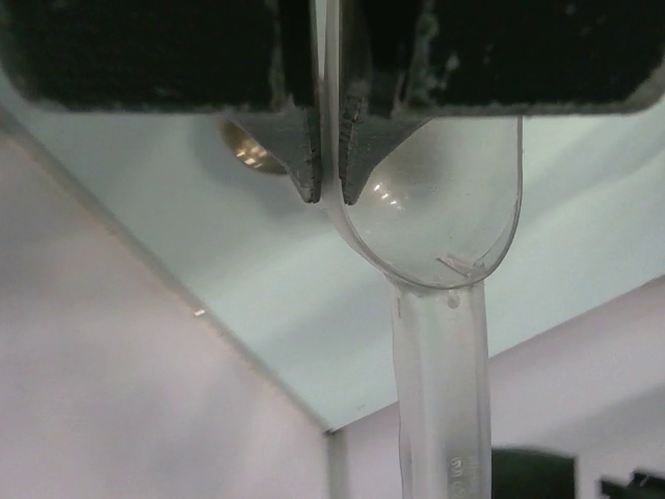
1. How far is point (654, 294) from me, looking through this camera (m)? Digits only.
0.732
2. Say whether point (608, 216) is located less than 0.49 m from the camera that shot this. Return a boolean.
False
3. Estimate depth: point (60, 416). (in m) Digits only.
0.434
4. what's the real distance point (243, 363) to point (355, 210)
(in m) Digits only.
0.667
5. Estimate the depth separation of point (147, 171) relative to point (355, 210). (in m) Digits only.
0.455
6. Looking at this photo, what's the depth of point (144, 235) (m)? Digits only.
0.627
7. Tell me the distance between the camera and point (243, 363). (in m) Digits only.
0.743
